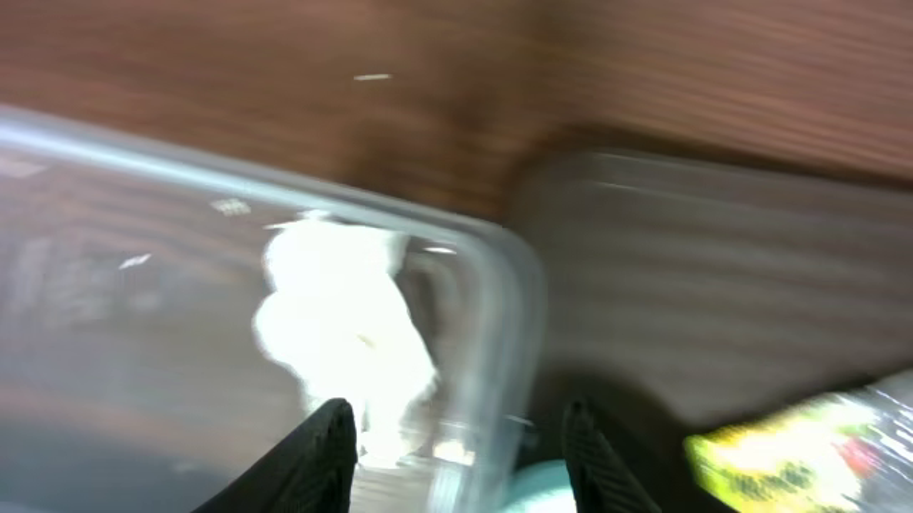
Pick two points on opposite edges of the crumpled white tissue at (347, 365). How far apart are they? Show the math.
True size ~ 11.8 cm
Opposite edges: (316, 219), (369, 464)
Apparent size = sqrt((369 - 316)**2 + (464 - 219)**2) = 251 px
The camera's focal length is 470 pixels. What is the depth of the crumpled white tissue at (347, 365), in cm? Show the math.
Depth = focal length * true size / apparent size = 470 * 11.8 / 251 = 22.1 cm
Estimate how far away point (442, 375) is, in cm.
21.4
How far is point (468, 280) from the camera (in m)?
0.213
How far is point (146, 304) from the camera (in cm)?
21.6
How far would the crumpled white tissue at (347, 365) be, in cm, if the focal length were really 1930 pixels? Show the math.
Depth = focal length * true size / apparent size = 1930 * 11.8 / 251 = 90.7 cm
